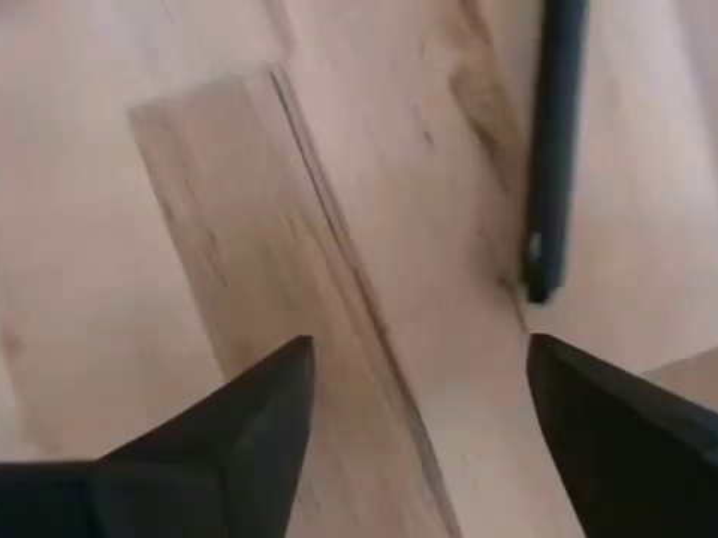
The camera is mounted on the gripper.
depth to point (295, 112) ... 0.12 meters.
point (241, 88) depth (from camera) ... 0.11 meters.
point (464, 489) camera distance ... 0.12 meters.
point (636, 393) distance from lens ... 0.07 meters.
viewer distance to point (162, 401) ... 0.12 meters.
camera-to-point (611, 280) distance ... 0.12 meters.
